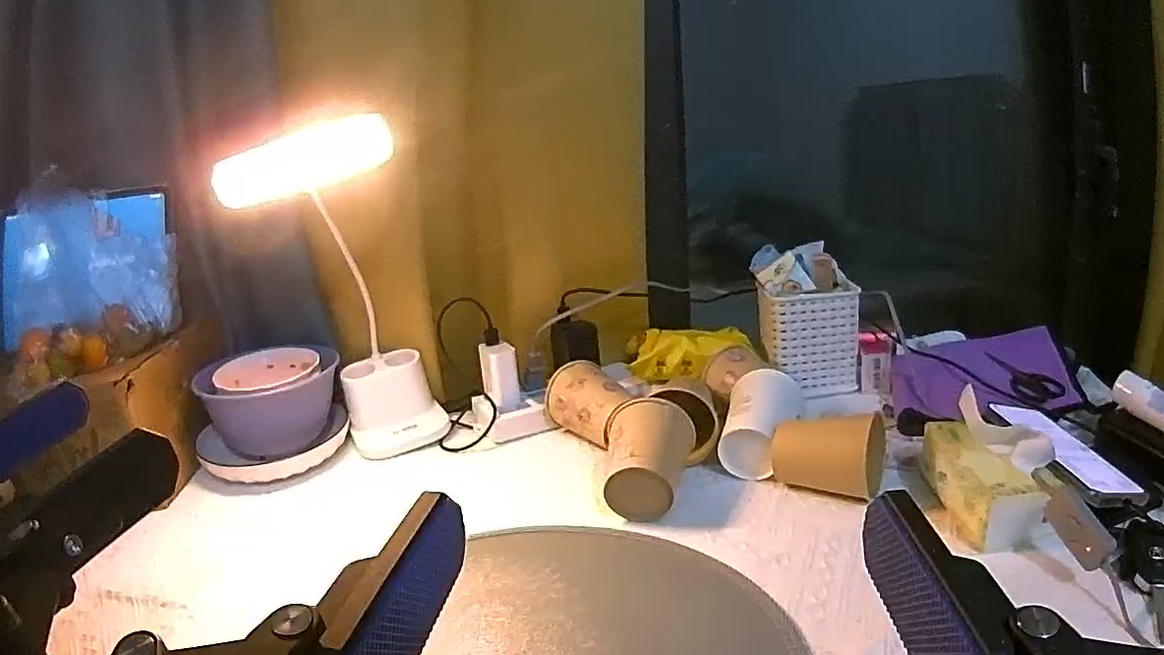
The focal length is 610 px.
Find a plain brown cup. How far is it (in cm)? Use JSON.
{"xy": [828, 456], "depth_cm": 43.0}
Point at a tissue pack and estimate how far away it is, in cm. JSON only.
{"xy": [977, 475], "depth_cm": 37.6}
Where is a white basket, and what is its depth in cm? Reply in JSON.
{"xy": [809, 336], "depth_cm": 61.7}
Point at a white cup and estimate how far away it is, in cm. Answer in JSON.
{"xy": [756, 435], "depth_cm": 46.9}
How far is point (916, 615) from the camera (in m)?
0.087
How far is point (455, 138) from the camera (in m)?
0.579
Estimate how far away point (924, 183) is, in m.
0.961
